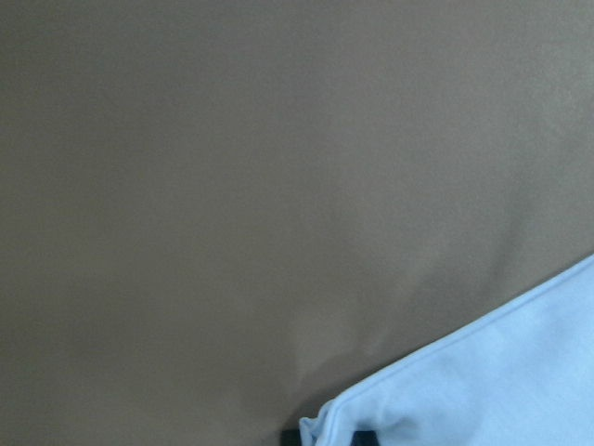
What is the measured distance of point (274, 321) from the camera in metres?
0.152

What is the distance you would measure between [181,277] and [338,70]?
0.091m

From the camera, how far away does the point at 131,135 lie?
0.153 metres

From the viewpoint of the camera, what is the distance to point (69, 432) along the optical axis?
154 mm

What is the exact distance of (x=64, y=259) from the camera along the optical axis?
15.4 centimetres

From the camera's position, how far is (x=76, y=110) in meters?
0.153

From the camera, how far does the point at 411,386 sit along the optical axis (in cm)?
15.1

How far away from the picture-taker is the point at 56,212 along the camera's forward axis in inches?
6.05

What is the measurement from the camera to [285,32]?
0.151 meters

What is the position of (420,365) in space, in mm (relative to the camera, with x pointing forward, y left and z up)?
(151, -43, -49)

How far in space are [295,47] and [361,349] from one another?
0.108 meters

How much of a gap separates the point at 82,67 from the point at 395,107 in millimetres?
112

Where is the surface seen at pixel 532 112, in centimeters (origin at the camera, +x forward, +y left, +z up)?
(15.0, -8.2, 3.9)

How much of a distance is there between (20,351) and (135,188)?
7.2 centimetres

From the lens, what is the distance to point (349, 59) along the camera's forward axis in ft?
0.496

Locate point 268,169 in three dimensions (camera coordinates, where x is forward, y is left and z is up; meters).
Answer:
(0.152, 0.010, 0.020)

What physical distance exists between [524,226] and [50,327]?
171 millimetres

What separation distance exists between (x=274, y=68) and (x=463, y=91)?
0.067m
